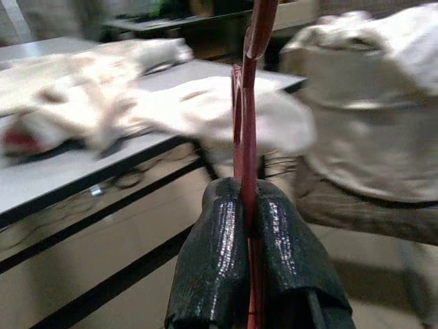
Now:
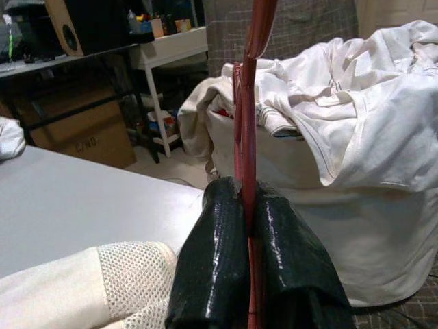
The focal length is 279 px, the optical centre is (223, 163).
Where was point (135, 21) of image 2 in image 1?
out of view
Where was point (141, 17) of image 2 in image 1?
out of view
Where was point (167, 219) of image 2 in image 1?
hidden
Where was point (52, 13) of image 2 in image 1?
out of view
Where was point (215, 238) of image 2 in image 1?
on the gripper
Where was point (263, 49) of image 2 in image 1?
on the gripper
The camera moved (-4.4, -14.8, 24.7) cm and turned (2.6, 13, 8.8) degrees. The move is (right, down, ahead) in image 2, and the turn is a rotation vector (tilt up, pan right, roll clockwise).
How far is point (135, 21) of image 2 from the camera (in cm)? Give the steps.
Same point in image 1: out of view, so can't triangulate
Depth ~ 134.3 cm
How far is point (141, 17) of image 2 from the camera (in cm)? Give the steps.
Same point in image 1: out of view, so can't triangulate
Depth ~ 135.9 cm
